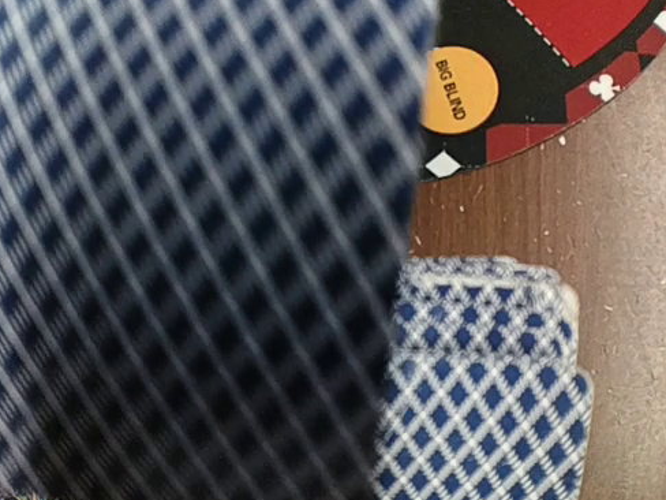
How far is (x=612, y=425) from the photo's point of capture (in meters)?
0.18

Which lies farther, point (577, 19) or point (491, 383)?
point (577, 19)

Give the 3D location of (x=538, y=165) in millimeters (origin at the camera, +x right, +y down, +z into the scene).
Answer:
(100, -41, 205)

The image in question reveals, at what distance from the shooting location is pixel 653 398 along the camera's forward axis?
176mm

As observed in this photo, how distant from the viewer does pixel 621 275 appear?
0.19m

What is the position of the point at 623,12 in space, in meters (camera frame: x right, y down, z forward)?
(0.153, -0.125, 0.187)

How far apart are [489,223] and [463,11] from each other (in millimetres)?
117

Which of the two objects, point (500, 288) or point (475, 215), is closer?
point (500, 288)

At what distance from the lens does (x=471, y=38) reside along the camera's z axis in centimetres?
21.7

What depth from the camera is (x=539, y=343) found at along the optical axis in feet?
0.15

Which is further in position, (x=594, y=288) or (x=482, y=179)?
(x=482, y=179)

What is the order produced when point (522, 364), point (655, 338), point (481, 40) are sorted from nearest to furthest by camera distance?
point (522, 364)
point (655, 338)
point (481, 40)

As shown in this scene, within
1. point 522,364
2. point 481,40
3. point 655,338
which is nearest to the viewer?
point 522,364

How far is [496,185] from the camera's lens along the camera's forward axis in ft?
0.70

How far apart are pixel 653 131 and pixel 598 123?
3.0cm

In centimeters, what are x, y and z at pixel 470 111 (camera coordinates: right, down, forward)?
(6.8, -6.9, 21.4)

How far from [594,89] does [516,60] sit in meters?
0.04

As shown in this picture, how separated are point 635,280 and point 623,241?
0.02 m

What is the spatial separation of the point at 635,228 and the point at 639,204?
0.01 meters

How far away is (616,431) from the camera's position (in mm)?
182

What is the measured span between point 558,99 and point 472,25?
6.2 centimetres

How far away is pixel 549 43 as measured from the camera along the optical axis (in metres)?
0.20

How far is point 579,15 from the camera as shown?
196 mm
